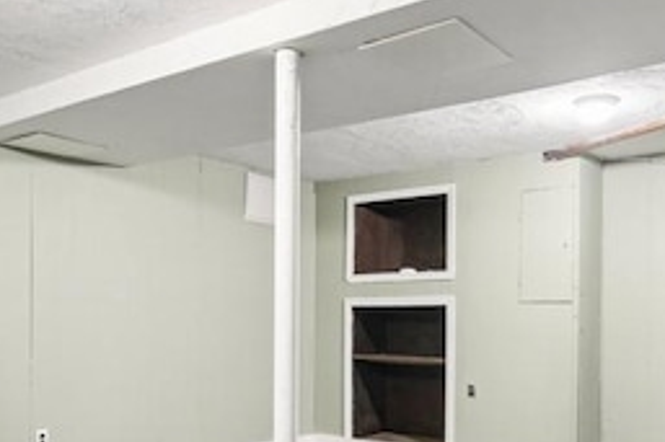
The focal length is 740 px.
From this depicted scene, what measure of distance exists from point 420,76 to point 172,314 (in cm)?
313

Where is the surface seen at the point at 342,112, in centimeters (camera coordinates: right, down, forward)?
(7, -55, 400)

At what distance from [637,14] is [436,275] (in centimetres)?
375

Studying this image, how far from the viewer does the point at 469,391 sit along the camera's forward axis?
5834mm

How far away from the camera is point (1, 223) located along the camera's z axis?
15.7ft

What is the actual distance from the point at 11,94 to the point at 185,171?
1689 mm

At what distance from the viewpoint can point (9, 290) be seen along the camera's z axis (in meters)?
4.77

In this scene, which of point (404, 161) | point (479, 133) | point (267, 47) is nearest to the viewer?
point (267, 47)

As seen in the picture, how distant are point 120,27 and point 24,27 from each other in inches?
16.3

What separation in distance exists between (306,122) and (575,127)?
74.0 inches

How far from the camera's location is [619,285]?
5.52 metres

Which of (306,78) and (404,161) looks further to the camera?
(404,161)

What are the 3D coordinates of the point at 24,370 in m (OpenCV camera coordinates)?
(-1.95, 0.98, 4.76)

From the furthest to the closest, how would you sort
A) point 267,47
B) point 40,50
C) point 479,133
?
point 479,133
point 40,50
point 267,47

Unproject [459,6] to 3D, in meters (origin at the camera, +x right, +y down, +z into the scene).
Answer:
(0.45, -0.73, 2.66)

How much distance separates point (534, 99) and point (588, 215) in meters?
1.55

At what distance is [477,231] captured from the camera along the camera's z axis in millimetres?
5969

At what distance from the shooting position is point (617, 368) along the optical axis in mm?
5467

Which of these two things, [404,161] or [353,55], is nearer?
[353,55]

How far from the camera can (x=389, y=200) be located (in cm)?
676

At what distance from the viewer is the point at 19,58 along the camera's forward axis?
380 cm

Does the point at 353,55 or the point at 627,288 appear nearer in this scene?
the point at 353,55

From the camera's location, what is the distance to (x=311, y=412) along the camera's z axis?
680cm
